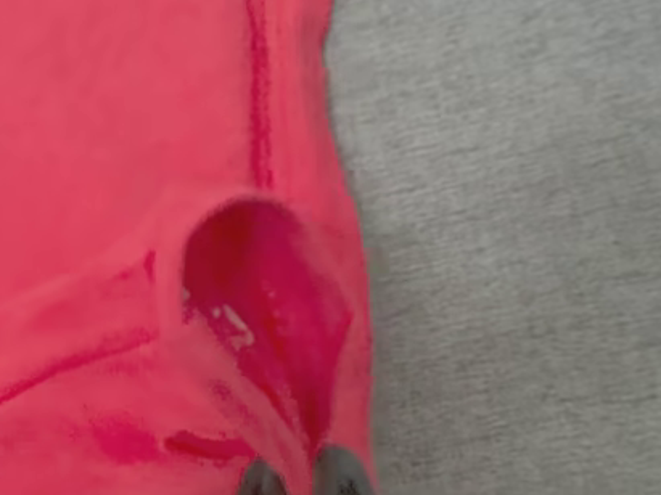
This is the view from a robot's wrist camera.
Query: Camera-to-spot at pixel x=610, y=193 range? In meters, please.
Result: about 0.147 m
Query: By what amount is the spot at pixel x=10, y=49 deeper than the spot at pixel x=123, y=429? In meters, please.
Result: about 0.045 m
Query: In this image, is the spot at pixel x=330, y=63 over 0.3 m away from the camera?
Result: no
Query: camera to the spot at pixel x=378, y=262 distance pls
In meters, please.
Result: about 0.153 m
